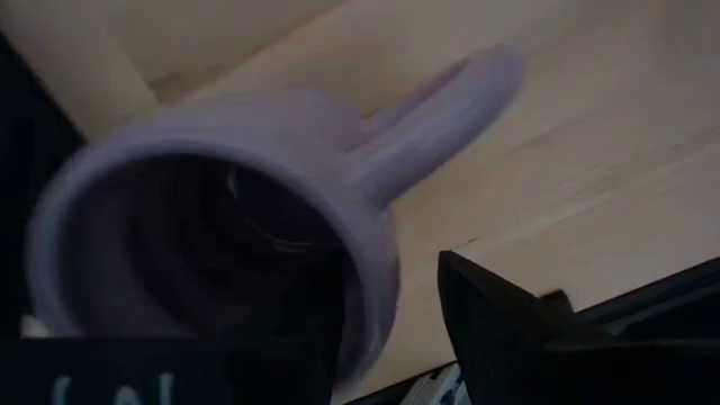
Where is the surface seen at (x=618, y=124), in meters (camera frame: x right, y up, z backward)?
(0.137, 0.043, -0.193)

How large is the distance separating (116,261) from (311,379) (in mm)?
76

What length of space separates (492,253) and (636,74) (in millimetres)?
119

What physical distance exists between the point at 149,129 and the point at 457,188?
0.510ft

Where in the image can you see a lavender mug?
(226,214)

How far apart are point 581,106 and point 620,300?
13.0cm

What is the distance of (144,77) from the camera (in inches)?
6.78

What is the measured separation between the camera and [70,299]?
0.091 m

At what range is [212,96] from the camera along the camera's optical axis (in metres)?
0.177

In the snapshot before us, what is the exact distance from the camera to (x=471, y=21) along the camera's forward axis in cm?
16.9

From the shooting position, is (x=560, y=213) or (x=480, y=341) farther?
(x=560, y=213)

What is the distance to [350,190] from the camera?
8.4 cm

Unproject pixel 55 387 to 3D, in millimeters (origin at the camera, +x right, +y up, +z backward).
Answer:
(-30, -18, -35)

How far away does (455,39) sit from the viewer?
172mm

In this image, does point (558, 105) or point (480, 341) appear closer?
point (480, 341)

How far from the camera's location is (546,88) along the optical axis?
0.603ft

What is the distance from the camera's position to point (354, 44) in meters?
0.171

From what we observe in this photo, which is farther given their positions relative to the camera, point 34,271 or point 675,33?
point 675,33
